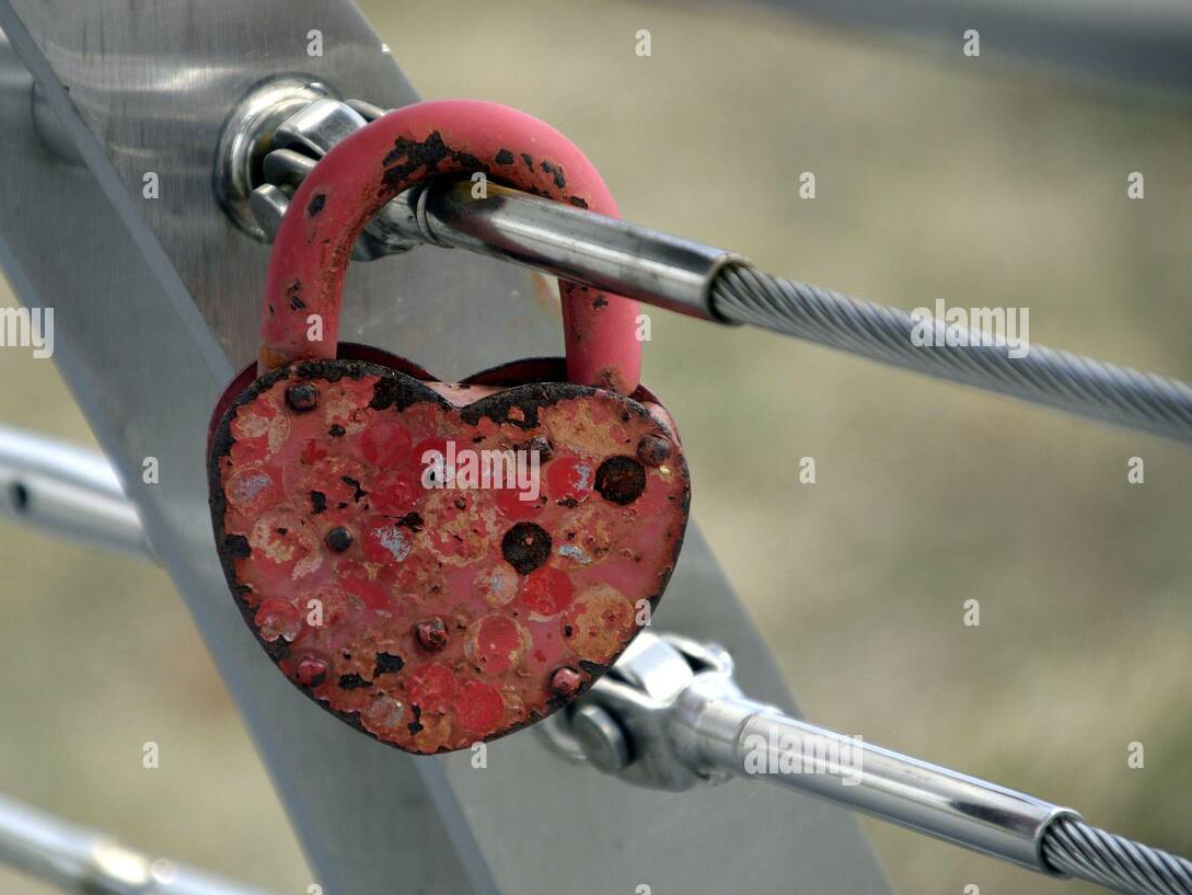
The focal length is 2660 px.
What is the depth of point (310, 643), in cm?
31.4
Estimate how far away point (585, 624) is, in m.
0.313
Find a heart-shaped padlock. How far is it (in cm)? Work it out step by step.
Pixel: (442, 478)
Opposite edges: (414, 107), (460, 745)
Apparent span = √((460 - 414)² + (745 - 107)²) = 640 px
True span ≈ 7.5 cm
Distance from the camera = focal length · true span / apparent span = 2660 · 7.5 / 640 = 31.2 cm
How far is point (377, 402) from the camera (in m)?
0.308
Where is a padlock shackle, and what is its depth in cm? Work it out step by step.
Pixel: (404, 169)
Opposite edges: (285, 222), (614, 217)
Apparent span = √((614 - 285)² + (222 - 217)²) = 329 px
True span ≈ 3.9 cm
Distance from the camera = focal length · true span / apparent span = 2660 · 3.9 / 329 = 31.5 cm
